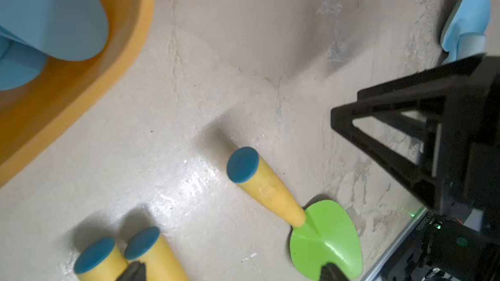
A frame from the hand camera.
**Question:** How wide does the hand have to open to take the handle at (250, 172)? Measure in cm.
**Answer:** 2.3 cm

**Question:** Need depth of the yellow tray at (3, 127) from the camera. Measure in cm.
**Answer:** 13.3 cm

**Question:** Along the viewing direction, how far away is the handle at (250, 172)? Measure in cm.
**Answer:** 19.4 cm

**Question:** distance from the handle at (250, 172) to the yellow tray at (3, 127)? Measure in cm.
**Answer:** 13.8 cm

